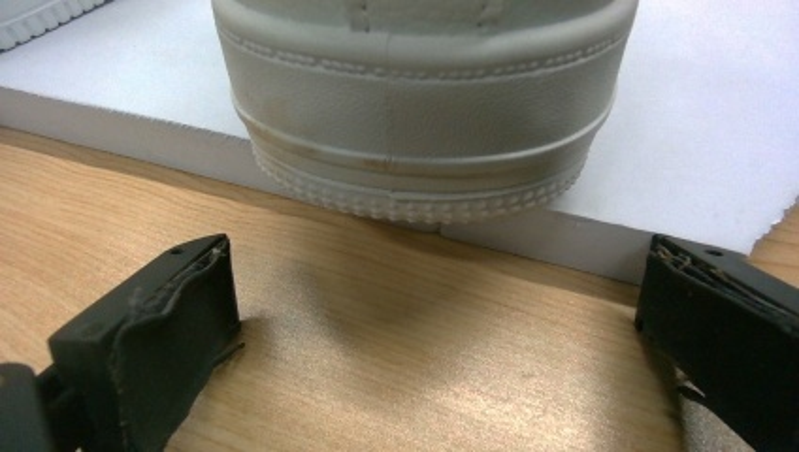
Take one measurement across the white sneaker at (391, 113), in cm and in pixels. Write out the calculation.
Physical size ≈ 6.9 cm
Opposite edges: (238, 113), (607, 113)
Size in pixels = 607 - 238 = 369 px
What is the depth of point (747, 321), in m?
0.062
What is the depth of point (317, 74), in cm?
6.1
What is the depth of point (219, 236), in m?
0.082
